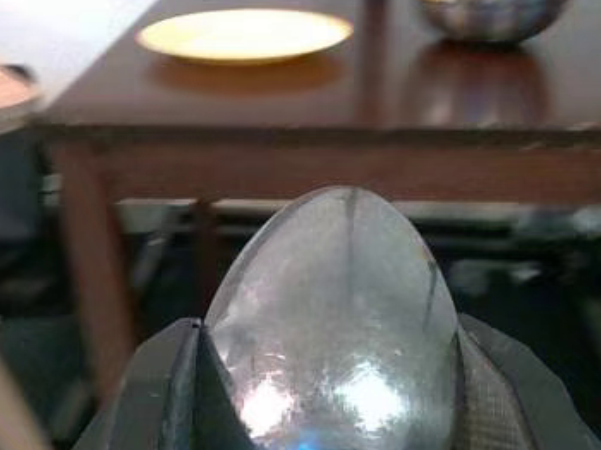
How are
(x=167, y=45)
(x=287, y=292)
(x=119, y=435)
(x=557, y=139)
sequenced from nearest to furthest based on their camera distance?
(x=119, y=435) → (x=287, y=292) → (x=557, y=139) → (x=167, y=45)

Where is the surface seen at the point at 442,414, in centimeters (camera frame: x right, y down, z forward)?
(1.9, 2.5, 9.3)

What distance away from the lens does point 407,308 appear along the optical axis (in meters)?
0.10

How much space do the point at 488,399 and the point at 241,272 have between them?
41 mm

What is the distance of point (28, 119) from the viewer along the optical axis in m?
0.52

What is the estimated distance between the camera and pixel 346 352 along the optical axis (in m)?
0.09

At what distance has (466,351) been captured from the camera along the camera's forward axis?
9.8 centimetres

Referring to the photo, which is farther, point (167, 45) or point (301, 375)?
point (167, 45)

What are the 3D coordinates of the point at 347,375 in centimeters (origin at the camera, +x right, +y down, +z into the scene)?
(0.6, 2.0, 9.1)

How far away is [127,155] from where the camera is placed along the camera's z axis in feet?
1.77

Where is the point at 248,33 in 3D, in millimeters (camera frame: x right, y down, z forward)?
(-58, -209, 763)

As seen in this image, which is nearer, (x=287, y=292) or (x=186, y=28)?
(x=287, y=292)

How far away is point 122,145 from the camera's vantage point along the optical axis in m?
0.54

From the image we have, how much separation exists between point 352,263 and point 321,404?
2.2 centimetres

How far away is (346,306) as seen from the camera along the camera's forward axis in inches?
3.83

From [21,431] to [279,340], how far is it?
0.70m

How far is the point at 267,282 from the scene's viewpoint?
101 mm

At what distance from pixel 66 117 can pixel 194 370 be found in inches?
18.96

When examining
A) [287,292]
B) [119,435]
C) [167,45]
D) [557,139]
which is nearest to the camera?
[119,435]

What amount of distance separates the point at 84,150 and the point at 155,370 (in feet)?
1.59

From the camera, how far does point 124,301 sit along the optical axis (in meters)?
0.61

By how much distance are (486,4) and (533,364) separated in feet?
2.04
